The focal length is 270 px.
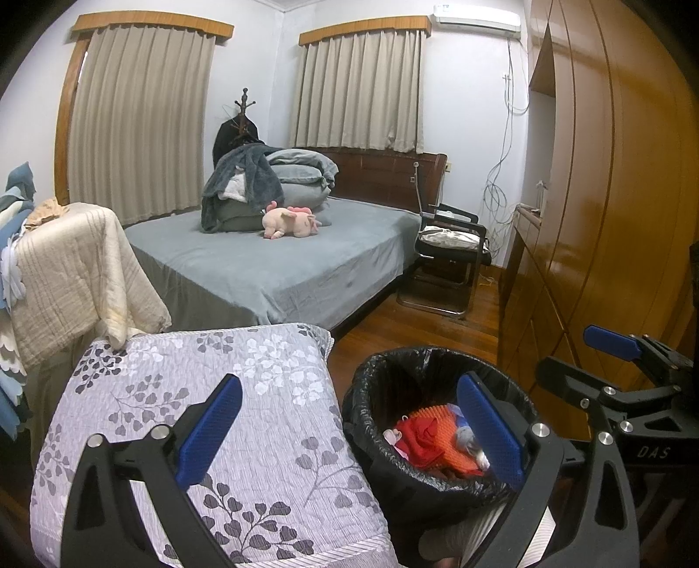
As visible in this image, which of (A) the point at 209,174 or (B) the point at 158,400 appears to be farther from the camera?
(A) the point at 209,174

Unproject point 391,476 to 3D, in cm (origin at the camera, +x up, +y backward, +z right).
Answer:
(-22.9, -28.5, 5.3)

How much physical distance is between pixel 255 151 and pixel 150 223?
0.998 meters

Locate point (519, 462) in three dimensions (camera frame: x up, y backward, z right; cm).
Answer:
(-5.3, -6.1, 5.5)

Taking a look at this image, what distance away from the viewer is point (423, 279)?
208.0 centimetres

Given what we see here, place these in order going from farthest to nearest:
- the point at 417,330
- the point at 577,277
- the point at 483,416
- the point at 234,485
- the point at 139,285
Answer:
the point at 417,330 > the point at 139,285 > the point at 577,277 > the point at 234,485 > the point at 483,416

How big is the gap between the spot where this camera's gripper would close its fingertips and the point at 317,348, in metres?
0.432

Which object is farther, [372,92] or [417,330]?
[372,92]

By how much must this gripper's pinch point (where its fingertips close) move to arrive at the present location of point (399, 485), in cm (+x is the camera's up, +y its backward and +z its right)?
(-20.6, -14.7, 6.5)

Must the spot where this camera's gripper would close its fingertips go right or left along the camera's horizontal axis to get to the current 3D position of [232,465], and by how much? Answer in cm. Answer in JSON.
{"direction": "left", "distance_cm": 16.0}

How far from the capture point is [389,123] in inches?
84.58

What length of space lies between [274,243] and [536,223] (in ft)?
4.406

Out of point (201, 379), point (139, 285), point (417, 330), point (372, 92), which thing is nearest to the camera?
point (201, 379)

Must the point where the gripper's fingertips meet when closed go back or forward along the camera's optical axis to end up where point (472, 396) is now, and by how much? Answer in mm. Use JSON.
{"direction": "back", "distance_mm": 29}

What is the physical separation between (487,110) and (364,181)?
1.432 meters

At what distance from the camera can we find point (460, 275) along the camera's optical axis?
6.728 feet

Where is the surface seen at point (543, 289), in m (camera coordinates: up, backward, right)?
(0.029, -0.796, 0.713)

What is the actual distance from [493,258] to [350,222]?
56.43 inches

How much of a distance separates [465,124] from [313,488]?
2.664 meters

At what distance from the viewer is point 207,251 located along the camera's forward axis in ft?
3.596

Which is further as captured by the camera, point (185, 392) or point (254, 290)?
point (254, 290)

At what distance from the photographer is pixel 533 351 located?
72.4cm

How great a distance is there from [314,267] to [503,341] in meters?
1.070

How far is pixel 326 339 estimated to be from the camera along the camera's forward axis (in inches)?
25.87

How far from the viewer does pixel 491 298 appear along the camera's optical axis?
1963 millimetres

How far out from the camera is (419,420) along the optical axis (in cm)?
47.4

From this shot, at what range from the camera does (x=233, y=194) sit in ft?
4.348
